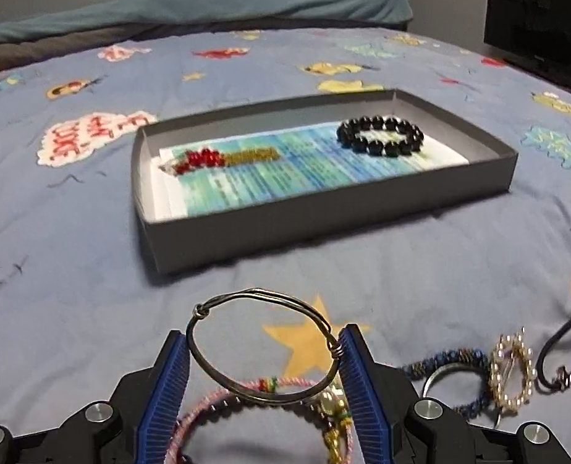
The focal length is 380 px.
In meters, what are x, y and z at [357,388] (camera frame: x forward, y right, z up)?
(0.092, 0.019, -0.041)

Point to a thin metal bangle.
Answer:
[262,307]

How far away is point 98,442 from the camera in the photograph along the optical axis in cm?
6.1

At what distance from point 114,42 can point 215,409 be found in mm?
1185

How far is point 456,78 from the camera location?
65.4cm

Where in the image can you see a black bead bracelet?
[381, 136]

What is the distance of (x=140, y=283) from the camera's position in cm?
21.4

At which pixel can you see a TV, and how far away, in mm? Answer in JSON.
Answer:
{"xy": [553, 25], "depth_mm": 1136}

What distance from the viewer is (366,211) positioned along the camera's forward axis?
0.798ft

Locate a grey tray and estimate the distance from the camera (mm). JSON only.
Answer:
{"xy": [327, 220], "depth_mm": 235}

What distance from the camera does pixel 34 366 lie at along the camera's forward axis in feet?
0.479

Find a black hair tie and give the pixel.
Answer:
(568, 362)

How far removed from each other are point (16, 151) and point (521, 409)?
53.8 cm

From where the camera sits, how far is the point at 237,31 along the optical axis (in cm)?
109.3

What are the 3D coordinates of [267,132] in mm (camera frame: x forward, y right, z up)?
(390, -18, 104)

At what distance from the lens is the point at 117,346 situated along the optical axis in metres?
0.169

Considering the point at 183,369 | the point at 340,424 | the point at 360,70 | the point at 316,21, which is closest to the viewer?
the point at 183,369

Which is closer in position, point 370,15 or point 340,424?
point 340,424

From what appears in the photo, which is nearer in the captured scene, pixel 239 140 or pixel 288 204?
pixel 288 204

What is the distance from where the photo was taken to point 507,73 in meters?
0.760

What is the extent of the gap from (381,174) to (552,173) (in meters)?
0.209

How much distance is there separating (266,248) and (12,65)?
1.166m
